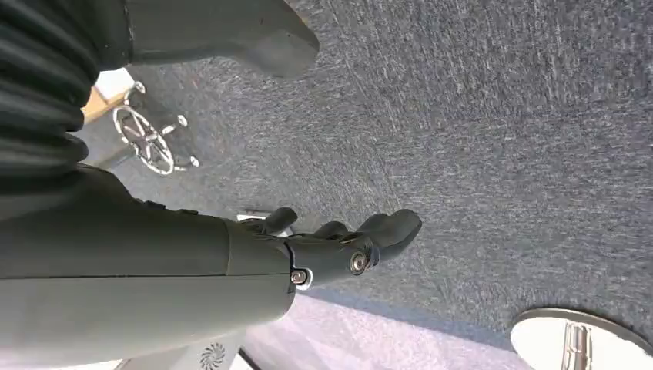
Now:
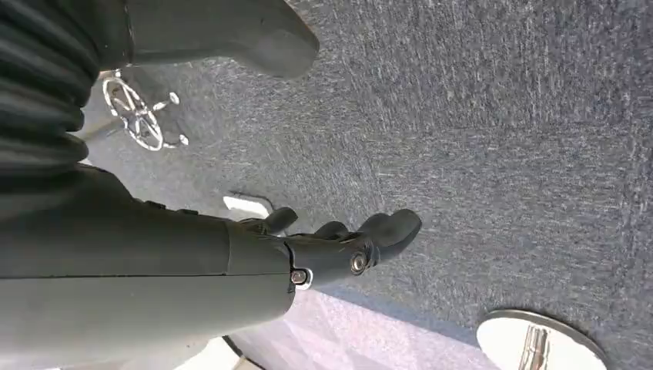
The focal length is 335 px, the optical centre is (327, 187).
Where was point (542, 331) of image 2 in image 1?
[582, 328]
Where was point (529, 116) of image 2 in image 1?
[546, 100]
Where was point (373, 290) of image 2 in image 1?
[396, 299]
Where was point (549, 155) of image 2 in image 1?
[571, 139]
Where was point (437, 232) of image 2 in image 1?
[459, 232]
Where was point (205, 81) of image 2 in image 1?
[212, 100]
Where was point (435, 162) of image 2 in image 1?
[450, 158]
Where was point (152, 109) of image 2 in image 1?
[162, 132]
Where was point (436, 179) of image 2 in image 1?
[452, 176]
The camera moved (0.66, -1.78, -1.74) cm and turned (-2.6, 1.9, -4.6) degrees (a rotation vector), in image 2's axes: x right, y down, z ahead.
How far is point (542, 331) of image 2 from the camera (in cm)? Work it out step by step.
Match in image 1: (582, 328)
Lens distortion: small
Corrected for the turn = (582, 328) rotated by (2.6, -1.9, 4.6) degrees = (549, 326)
Parallax in x = 549 - 542 = 7 px, too small to triangulate
Depth by eye: about 84.2 cm
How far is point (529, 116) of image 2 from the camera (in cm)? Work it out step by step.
Match in image 1: (546, 100)
Lens distortion: small
Corrected for the turn = (546, 100) rotated by (2.6, -1.9, 4.6) degrees = (540, 103)
Parallax in y = 103 - 116 = -13 px
Pixels from centre = 103 - 187 = -84 px
Depth = (focal length * move down - pixels from centre * move ahead) / parallax = (335 * (-1.78) - (-84) * (-1.74)) / (-13) = (-596.3 - 146.16) / (-13) = -742.46 / (-13) = 57.1 cm
